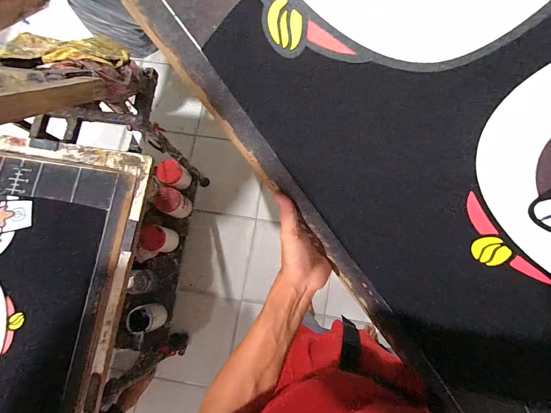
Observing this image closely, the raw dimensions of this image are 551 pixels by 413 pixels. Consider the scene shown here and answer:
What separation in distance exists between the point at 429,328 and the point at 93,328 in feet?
2.375

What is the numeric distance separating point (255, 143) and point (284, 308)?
215 mm

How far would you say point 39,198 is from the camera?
0.761 meters

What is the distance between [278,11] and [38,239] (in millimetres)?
867

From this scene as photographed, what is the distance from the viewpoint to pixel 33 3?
6.132ft

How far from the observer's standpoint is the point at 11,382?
707 mm

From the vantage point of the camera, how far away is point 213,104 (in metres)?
0.324

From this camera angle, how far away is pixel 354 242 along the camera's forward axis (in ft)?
1.181

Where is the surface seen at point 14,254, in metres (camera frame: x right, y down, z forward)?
(-0.661, 0.122, 0.743)

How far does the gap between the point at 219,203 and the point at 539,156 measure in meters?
1.488

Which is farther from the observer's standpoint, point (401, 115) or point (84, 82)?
point (84, 82)

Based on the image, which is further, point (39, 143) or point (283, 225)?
point (39, 143)

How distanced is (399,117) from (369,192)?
0.089 meters

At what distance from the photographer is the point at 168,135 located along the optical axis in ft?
4.910

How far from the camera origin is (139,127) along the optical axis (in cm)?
82.8

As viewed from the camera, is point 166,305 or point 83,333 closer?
point 83,333

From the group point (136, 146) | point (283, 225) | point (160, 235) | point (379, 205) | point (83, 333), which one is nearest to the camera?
point (379, 205)

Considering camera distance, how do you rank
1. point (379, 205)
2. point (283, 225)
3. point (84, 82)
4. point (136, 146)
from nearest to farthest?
1. point (379, 205)
2. point (283, 225)
3. point (84, 82)
4. point (136, 146)

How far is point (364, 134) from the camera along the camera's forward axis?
27.9 cm

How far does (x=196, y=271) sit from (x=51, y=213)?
70.3 centimetres

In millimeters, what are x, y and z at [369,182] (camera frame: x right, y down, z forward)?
(99, -25, 310)

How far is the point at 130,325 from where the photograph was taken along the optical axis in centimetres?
114.8

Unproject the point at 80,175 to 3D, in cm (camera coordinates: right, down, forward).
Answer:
(-50.4, -8.1, 76.0)
